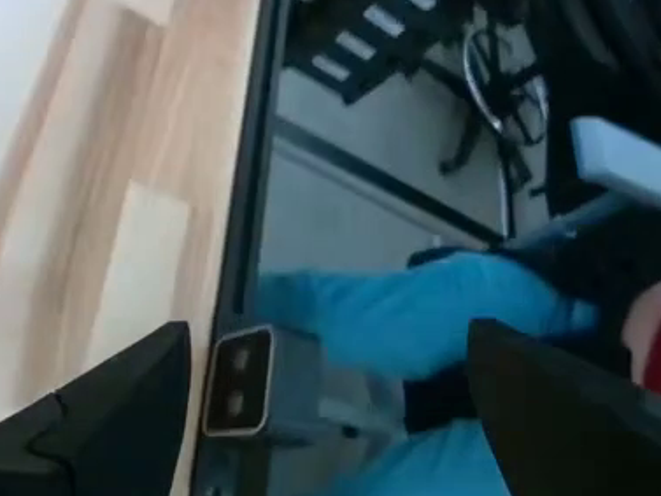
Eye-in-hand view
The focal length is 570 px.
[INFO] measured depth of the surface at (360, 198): 1.298 m.
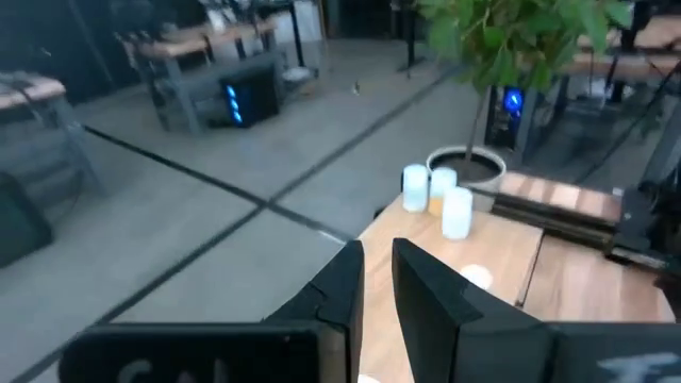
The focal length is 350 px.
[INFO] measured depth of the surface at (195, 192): 2.327 m.
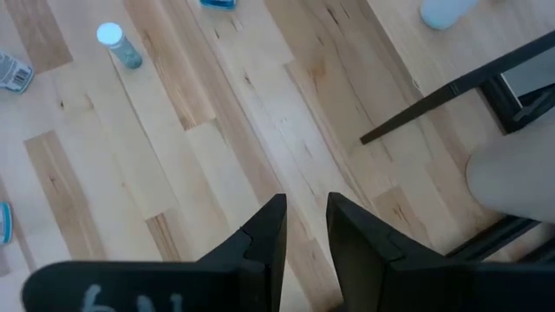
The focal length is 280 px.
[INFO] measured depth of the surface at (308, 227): 0.350 m.
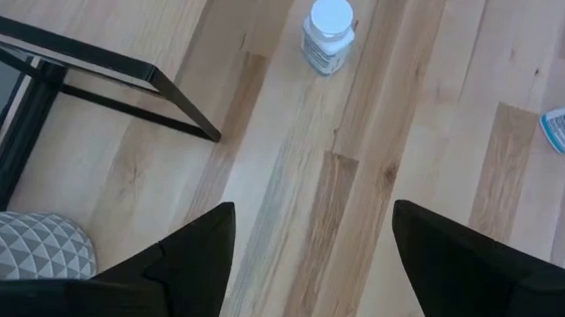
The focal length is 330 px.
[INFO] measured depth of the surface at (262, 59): 0.383 m.
